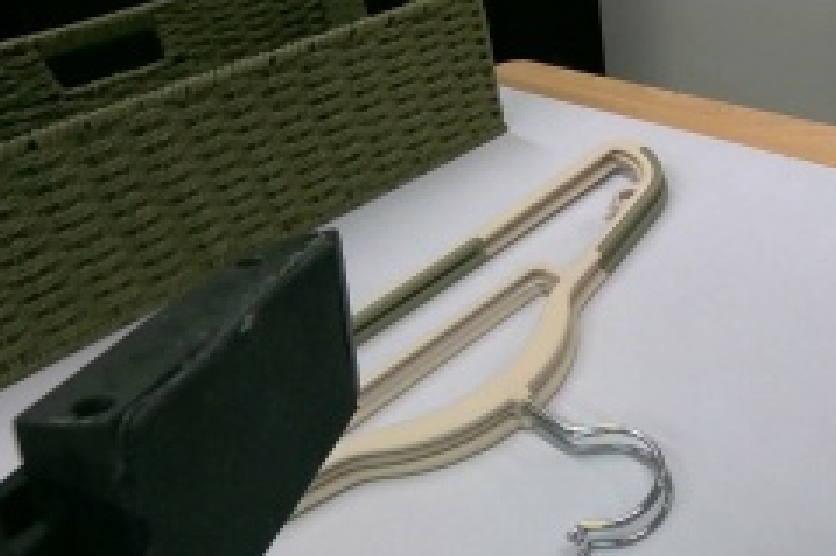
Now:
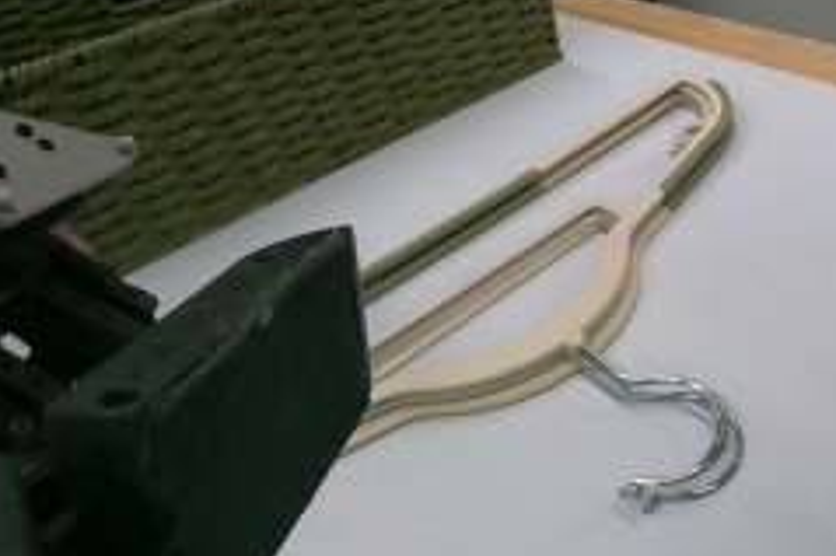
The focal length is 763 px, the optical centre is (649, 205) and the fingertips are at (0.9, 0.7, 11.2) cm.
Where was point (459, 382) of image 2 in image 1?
[407, 443]
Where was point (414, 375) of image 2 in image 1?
[363, 438]
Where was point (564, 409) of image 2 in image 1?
[509, 463]
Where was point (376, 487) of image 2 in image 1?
[321, 551]
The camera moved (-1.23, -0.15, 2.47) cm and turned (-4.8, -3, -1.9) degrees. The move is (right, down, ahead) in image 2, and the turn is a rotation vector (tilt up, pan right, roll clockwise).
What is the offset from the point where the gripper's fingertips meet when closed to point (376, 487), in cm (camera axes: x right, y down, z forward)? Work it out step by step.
Same point in image 1: (321, 551)
Lens distortion: small
With the camera's turn undone = (321, 551) rotated by (4.8, 3, 1.9) degrees = (367, 461)
Shift in y = 461 - 487 = -26 px
Pixels from centre = 461 - 205 = 256 px
Depth = (focal length * move down - pixels from centre * move ahead) / shift = (763 * (-0.15) - 256 * 2.47) / (-26) = (-114.45 - 632.32) / (-26) = -746.77 / (-26) = 28.7 cm
Right of the camera ~ -10.4 cm
Down from the camera ~ 10.7 cm
From the fingertips = (right, down, depth) - fingertips = (-10.4, 10.7, 28.7) - (0.9, 0.7, 11.2) = (-11.3, 10.0, 17.5) cm
Between the fingers? no
